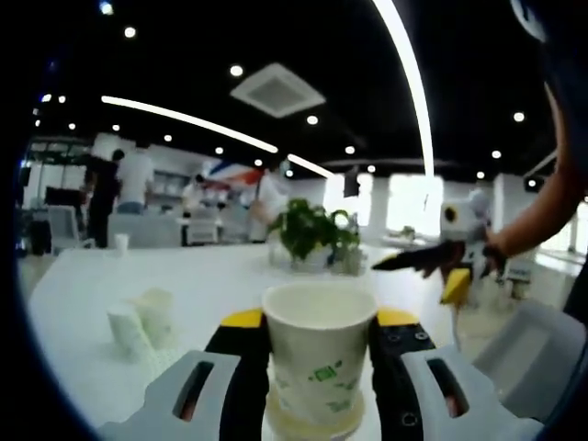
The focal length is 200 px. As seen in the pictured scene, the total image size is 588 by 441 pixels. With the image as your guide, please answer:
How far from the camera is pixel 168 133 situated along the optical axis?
11.361 ft

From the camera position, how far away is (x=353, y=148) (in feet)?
13.42

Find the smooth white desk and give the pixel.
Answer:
(83, 303)

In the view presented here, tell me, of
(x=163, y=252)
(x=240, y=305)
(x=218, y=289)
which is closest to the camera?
(x=240, y=305)

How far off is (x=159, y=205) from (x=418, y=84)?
535.1 cm

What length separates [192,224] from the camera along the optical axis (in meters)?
2.42

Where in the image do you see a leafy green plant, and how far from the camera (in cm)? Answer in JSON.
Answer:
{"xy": [308, 235], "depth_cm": 76.8}

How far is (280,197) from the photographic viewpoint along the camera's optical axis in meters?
1.66

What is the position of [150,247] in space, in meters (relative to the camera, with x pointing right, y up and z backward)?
(-0.856, -0.113, -0.749)

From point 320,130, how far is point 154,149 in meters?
4.15

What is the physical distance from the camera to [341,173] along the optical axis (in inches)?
249.34

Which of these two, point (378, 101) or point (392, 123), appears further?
point (392, 123)

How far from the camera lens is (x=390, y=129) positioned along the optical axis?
3.28 meters

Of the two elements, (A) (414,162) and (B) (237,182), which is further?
(B) (237,182)

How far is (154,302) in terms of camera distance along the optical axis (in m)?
0.21

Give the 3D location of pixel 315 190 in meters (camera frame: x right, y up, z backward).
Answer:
(0.057, 1.242, -6.816)

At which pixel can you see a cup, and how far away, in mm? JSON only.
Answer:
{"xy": [319, 354], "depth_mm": 73}

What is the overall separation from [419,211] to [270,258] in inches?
205.52

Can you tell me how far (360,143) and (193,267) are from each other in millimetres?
4427

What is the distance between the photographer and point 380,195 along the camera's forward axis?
562.1 centimetres
